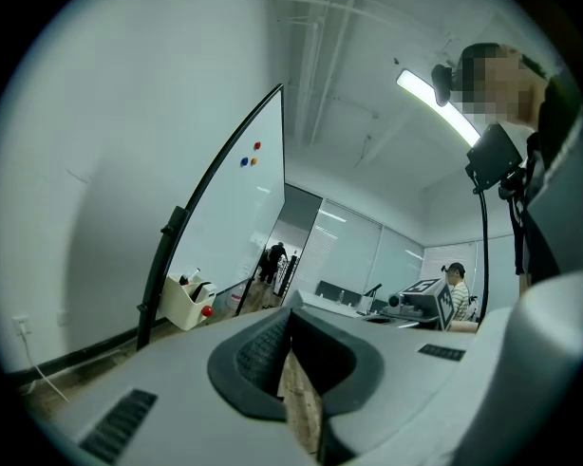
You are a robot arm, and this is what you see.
### Camera-wise, the whiteboard located at (240, 221) or the point at (206, 273), which is closer?
A. the point at (206, 273) B. the whiteboard located at (240, 221)
A

### i need the depth for the point at (289, 246)
A. 3.9 m B. 2.7 m
B

### Please compare the point at (385, 200) and the point at (366, 119) and say which is nearer to the camera.
A. the point at (385, 200) B. the point at (366, 119)
B

### Please report the distance between the lens and the point at (339, 233).
A. 0.7 m B. 2.3 m C. 1.3 m
B

